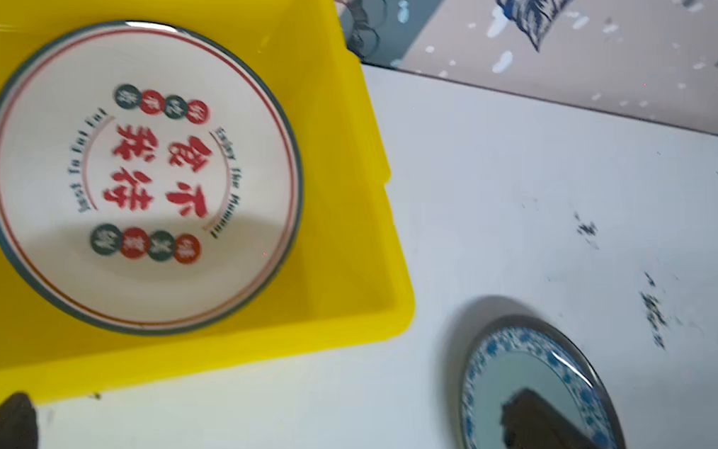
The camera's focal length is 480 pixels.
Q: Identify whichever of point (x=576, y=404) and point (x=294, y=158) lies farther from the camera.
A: Point (x=576, y=404).
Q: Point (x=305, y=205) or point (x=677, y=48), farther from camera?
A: Point (x=677, y=48).
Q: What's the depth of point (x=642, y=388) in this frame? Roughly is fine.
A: 49 cm.
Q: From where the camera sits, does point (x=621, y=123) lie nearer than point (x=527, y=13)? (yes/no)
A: No.
